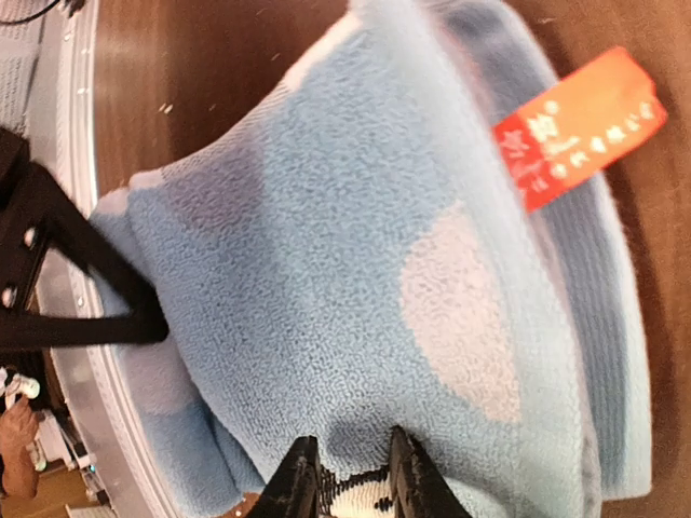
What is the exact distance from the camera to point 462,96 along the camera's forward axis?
6.3 centimetres

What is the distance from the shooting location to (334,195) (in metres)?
0.087

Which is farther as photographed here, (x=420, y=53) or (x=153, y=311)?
(x=153, y=311)

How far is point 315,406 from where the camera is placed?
95 millimetres

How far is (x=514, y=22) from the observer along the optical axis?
61mm

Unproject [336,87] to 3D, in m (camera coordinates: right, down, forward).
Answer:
(-0.003, -0.040, 0.080)

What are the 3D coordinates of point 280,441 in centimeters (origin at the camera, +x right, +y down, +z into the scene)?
(-2.2, 5.8, 10.3)

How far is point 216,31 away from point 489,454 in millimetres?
168

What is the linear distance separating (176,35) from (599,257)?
0.185 m

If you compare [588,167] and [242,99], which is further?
[242,99]

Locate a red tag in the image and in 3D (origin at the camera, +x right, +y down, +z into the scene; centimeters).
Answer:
[578,123], at (4.0, -2.4, 5.3)

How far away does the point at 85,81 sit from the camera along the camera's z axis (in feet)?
0.748

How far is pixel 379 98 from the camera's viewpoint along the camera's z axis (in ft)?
0.247

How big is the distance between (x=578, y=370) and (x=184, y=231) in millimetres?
112

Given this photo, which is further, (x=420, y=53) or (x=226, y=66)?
(x=226, y=66)

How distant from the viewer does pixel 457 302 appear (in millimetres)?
74

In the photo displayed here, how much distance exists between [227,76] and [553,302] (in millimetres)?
126

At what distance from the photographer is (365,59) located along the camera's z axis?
7.4 cm
